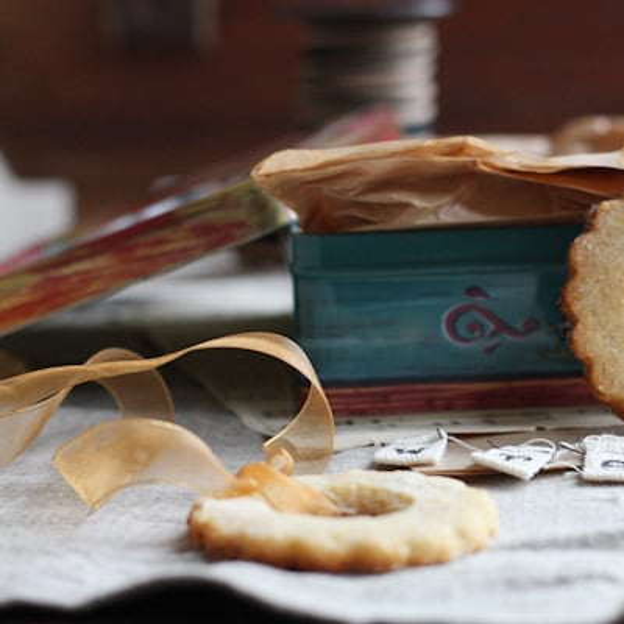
Please report the distance between the lens and the brown parchment paper at pixel x=437, y=186. Use centimetres. Round it. Answer in JSON. -> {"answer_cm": 60}
How far does point x=529, y=312 lie from the point of view of this shot, in centimetres? Round it. Answer in JSON. -> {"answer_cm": 61}
Nearer to camera: the golden brown baked cookie at pixel x=358, y=532, or the teal metal tin at pixel x=487, y=309? Answer in JSON. -> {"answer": "golden brown baked cookie"}
Which has more distance from the camera: point x=85, y=290 or point x=233, y=487? Answer in JSON. -> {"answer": "point x=85, y=290"}
How far from the teal metal tin at pixel x=487, y=309 is the golden brown baked cookie at pixel x=358, y=532, in centimetres? Round it. Answer in JSON. -> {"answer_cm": 14}
Using depth, how far is point x=233, y=487 from the brown parchment paper at pixel x=437, y=186, in centimetres? Round it. Answer in JSON. -> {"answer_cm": 12}
